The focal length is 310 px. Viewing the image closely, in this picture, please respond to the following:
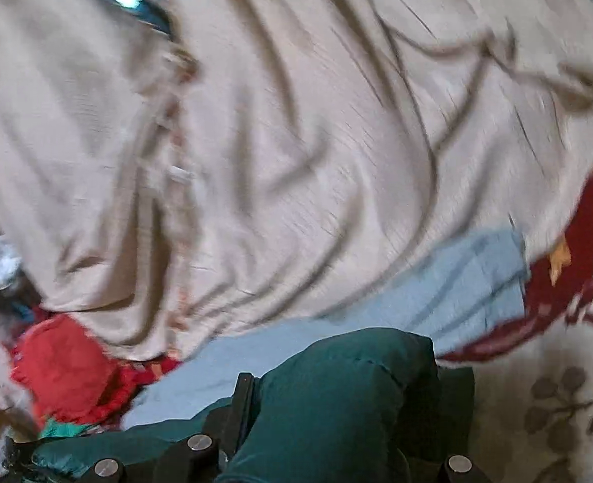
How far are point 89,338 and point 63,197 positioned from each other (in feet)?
1.496

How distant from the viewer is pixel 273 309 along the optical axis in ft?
1.501

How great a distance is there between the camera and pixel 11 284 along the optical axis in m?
0.877

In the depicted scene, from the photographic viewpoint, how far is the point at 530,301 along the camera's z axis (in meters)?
0.259

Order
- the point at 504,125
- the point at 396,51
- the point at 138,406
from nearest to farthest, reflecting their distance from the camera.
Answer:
the point at 504,125 < the point at 396,51 < the point at 138,406

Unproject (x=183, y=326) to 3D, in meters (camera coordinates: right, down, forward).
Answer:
(-0.215, 0.157, 0.540)

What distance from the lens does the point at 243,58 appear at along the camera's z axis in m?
0.445

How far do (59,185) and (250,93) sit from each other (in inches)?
27.87

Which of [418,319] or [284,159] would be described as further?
[284,159]

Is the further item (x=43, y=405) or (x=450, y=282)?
(x=43, y=405)

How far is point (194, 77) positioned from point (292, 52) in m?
0.200

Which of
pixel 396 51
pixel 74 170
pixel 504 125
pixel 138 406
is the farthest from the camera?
pixel 74 170

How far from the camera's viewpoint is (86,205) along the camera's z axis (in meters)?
0.663

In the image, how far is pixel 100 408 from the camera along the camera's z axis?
564 mm

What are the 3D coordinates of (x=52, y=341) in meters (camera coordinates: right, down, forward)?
(-0.655, 0.233, 0.604)

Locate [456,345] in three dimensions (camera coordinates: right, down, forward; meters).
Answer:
(0.171, 0.100, 0.279)

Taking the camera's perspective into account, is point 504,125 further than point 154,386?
No

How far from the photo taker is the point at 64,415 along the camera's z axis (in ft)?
1.742

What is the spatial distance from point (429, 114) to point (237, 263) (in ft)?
1.202

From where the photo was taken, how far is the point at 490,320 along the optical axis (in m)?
0.267

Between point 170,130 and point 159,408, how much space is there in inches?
20.82

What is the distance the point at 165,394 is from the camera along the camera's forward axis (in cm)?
50.1

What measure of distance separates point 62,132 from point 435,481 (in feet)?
3.251
